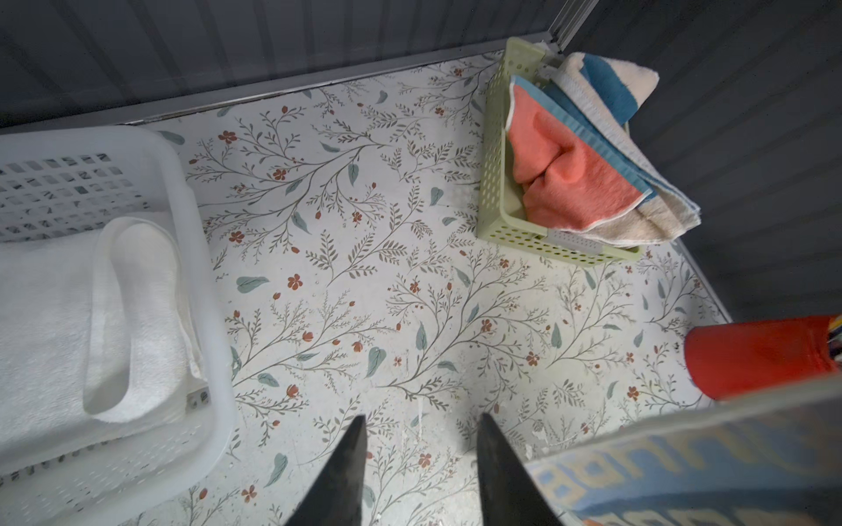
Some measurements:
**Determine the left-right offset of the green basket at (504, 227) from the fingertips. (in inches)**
Estimate: 4.3 in right.

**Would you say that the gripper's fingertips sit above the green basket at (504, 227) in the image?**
No.

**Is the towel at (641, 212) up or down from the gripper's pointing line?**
In gripper coordinates, pointing straight at the towel at (641, 212) requires the gripper to move down.

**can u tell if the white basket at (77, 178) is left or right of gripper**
For the white basket at (77, 178), it's left.

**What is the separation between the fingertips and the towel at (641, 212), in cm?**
Looks like 41.3 cm.

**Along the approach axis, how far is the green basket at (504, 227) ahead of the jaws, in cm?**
28.8 cm in the pointing direction.

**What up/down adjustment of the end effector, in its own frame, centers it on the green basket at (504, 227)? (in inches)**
The TCP, moving up or down in the gripper's frame to center on the green basket at (504, 227), needs to go 1.6 in down.

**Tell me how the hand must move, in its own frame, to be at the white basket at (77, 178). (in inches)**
It's 11.2 in left, 1.5 in up and 7.5 in forward.

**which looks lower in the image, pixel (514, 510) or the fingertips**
In the image, pixel (514, 510) appears lower than the fingertips.

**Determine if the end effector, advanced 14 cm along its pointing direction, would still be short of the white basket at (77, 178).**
yes

